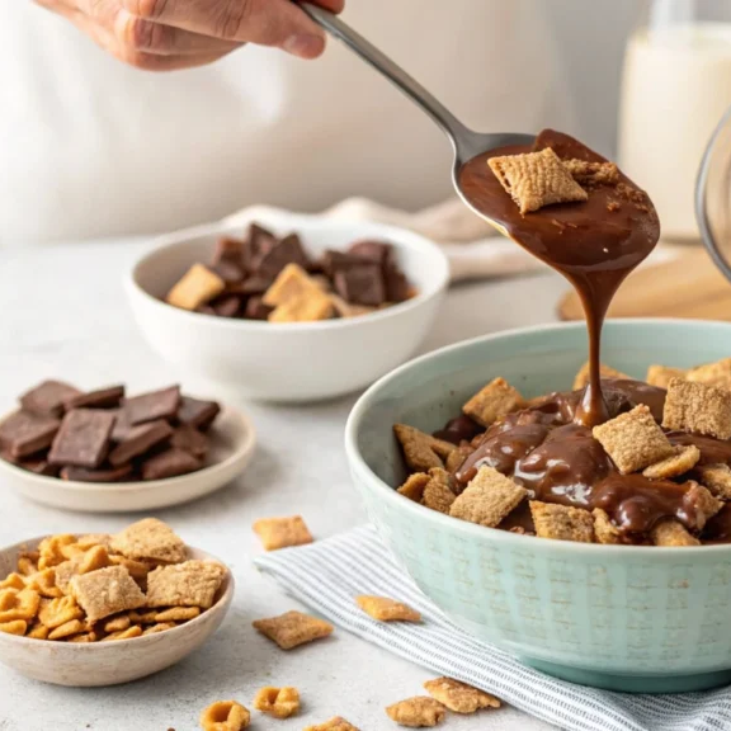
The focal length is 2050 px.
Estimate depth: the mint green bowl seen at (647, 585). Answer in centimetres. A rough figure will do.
57cm

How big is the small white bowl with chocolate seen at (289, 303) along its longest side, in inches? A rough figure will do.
5in

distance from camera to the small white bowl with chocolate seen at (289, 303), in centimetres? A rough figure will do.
84cm

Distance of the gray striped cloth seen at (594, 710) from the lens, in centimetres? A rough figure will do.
60cm

